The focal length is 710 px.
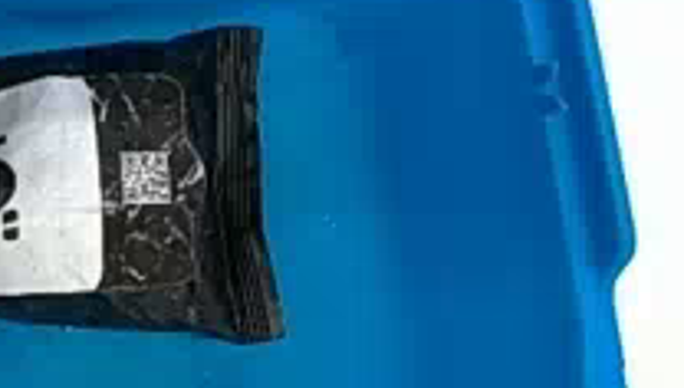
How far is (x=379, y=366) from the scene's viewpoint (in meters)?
0.264

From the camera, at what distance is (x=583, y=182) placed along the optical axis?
0.725 feet

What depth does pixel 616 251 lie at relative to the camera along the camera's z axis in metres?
0.217

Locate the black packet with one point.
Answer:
[149, 244]

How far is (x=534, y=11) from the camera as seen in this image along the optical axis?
0.729ft

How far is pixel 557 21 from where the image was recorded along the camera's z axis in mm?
221

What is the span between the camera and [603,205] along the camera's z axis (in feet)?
0.713

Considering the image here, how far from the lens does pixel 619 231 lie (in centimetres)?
21.6
